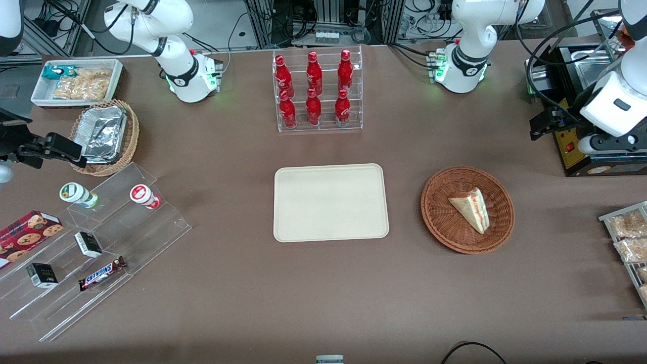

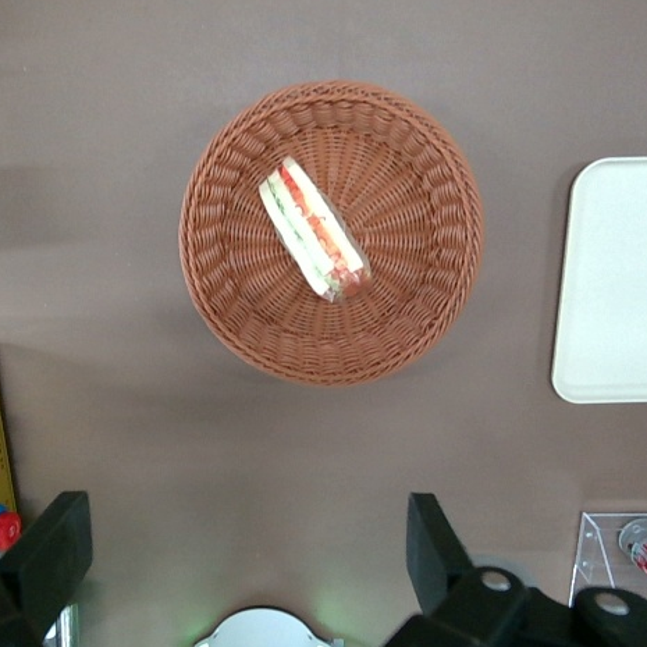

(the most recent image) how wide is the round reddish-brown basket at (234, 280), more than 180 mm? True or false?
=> True
